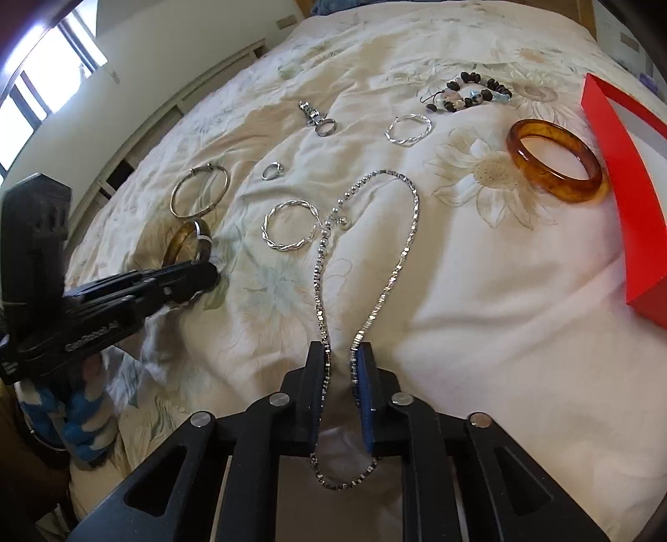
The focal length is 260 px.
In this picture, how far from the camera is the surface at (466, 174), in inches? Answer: 5 in
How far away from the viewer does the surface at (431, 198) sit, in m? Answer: 0.13 m
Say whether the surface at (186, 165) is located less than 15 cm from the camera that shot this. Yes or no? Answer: no
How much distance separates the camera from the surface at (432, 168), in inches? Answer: 6 in
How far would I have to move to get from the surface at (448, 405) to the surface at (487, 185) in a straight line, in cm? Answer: 12 cm
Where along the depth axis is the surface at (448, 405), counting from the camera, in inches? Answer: 3 in
